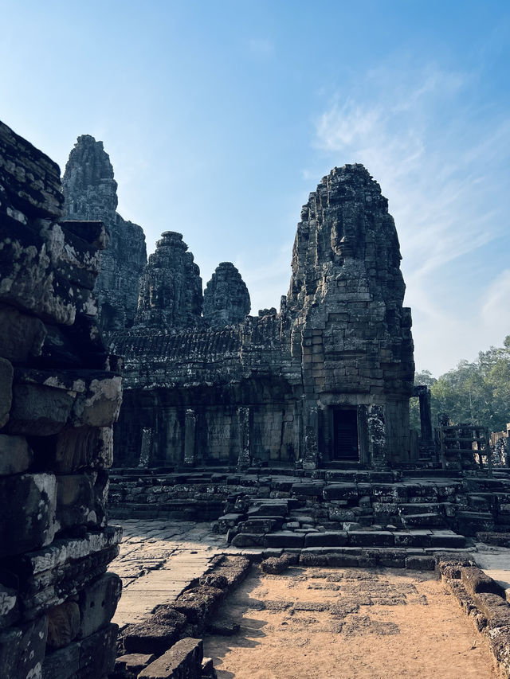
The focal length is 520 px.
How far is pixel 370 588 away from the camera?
303 inches

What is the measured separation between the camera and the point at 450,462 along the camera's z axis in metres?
16.0

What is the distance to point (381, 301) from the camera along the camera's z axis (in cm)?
1617

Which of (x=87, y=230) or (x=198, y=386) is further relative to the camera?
(x=198, y=386)

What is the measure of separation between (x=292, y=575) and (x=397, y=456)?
8324 mm

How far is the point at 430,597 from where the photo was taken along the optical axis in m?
7.29

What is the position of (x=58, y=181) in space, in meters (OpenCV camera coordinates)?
(-1.37, -1.11, 3.61)

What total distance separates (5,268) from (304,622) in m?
5.62

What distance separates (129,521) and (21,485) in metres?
12.4

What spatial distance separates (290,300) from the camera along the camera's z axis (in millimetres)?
18156

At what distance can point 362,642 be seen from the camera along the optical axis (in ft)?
18.6

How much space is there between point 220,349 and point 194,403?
88.8 inches

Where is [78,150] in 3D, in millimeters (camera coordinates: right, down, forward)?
(-12961, -13927, 37875)

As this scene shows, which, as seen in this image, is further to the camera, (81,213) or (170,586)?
(81,213)

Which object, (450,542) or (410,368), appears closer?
(450,542)

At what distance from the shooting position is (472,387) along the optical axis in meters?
51.5

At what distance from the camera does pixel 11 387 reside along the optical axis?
2.79 m

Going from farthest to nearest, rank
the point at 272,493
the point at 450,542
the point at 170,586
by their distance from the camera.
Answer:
the point at 272,493, the point at 450,542, the point at 170,586

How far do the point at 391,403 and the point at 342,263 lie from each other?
4.74 metres

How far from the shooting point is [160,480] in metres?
15.2

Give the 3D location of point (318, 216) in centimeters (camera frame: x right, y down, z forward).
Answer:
(218, -426, 1778)

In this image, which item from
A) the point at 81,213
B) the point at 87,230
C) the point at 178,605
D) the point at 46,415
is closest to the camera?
the point at 46,415

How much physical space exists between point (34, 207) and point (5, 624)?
7.86 feet
